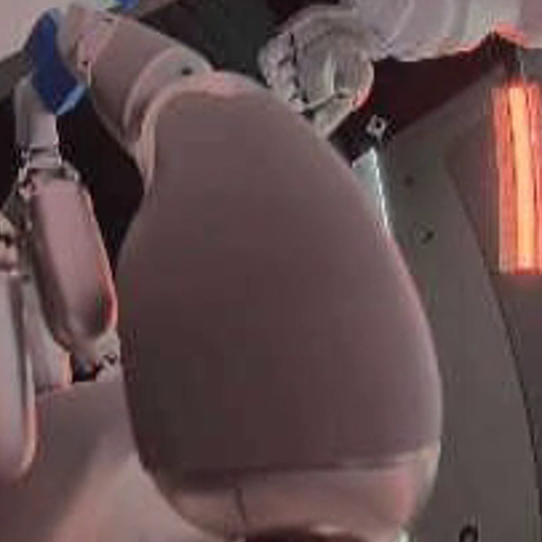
What's the distance to the surface at [391, 129] from the camera position?
=> Roughly 318 cm.
what is distance of the surface at [385, 97] to the camera
=> Roughly 304 cm.
The surface at [409, 169] to the surface at [385, 97], how far?
=> Roughly 66 cm.
So is the surface at [409, 169] further from the camera than 590 cm, would you say? True or false?
=> False.
I want to know how far the surface at [391, 161] is from the camera.
=> Roughly 293 cm.
Distance from the surface at [391, 129] to the surface at [391, 161]?
=> Roughly 40 cm.
